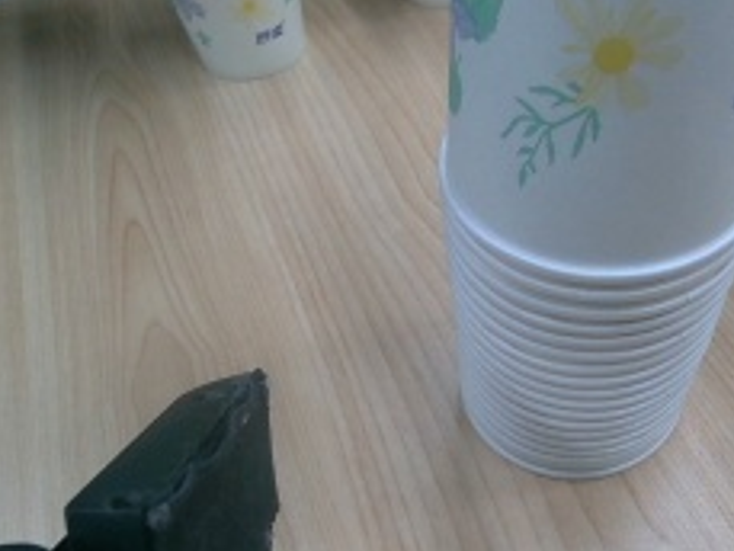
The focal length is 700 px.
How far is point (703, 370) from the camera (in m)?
0.236
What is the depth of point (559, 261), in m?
0.138
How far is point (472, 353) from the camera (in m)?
0.192
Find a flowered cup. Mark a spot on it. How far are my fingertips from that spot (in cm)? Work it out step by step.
Where the fingertips would meet: pixel (515, 418), depth: about 11.2 cm
Flowered cup: pixel (248, 33), depth: about 32.4 cm
Forward = object depth - fingertip depth = 32.4 - 11.2 = 21.2 cm
Right of the fingertips: about -10.8 cm
Down from the fingertips: about -16.7 cm
Total distance = sqrt(forward^2 + right^2 + down^2) = sqrt(21.2^2 + (-10.8)^2 + (-16.7)^2) = 29.1 cm
